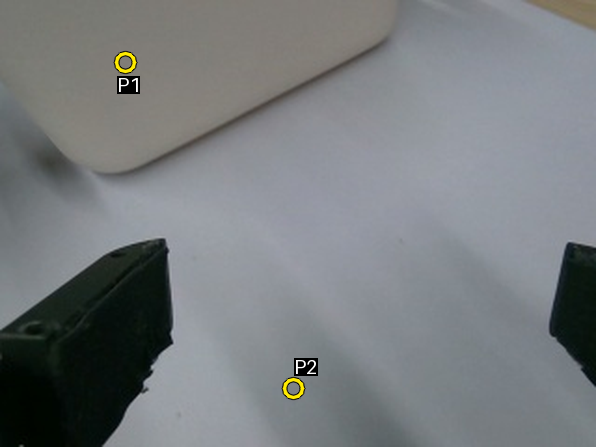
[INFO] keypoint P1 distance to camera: 19.3 centimetres.
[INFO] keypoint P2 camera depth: 16.9 centimetres.
